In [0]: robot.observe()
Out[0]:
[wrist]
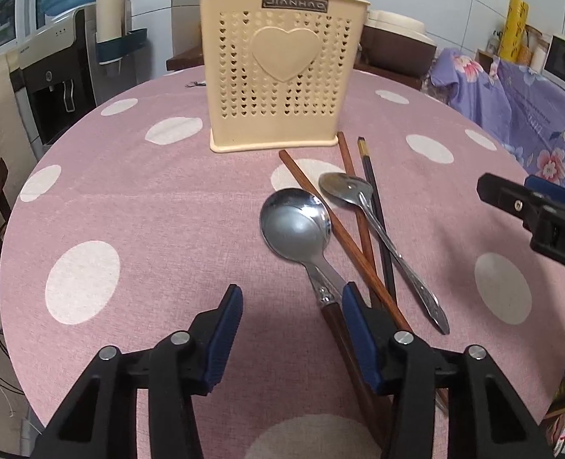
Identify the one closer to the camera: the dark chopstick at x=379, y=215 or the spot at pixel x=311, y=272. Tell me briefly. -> It looks like the spot at pixel x=311, y=272 is nearer.
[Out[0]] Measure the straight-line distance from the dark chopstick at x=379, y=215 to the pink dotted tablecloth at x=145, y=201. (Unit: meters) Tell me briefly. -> ~0.185 m
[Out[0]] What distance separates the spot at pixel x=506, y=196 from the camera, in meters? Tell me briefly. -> Roughly 0.103 m.
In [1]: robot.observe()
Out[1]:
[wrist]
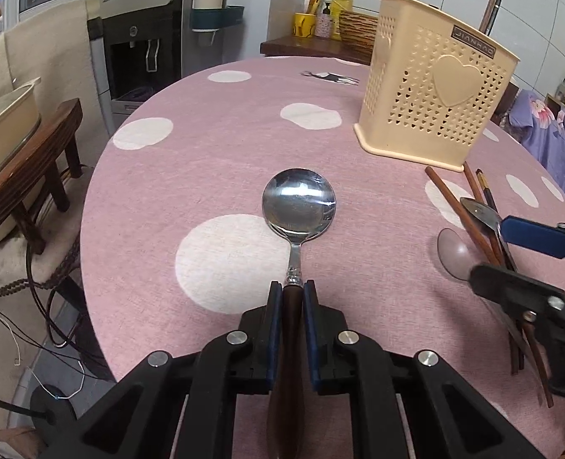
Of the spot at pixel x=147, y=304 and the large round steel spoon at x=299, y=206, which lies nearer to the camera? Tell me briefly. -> The spot at pixel x=147, y=304, I think.
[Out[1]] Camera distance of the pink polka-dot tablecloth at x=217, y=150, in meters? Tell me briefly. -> About 0.213 m from the camera.
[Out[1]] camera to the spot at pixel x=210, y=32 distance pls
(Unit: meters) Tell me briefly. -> 0.521 m.
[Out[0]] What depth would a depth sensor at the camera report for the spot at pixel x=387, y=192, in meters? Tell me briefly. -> I'd estimate 0.211 m.
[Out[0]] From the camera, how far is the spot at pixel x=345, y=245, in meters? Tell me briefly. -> Depth: 0.163 m.
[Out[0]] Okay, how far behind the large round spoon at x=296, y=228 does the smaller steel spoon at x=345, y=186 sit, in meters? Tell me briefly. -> The smaller steel spoon at x=345, y=186 sits 0.039 m further back.
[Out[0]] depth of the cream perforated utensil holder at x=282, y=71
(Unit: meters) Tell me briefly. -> It's 0.186 m away.
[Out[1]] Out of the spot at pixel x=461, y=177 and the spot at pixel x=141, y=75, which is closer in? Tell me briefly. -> Going with the spot at pixel x=461, y=177.
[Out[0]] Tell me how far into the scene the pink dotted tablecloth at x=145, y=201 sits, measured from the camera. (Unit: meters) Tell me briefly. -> Estimated at 0.188 m.
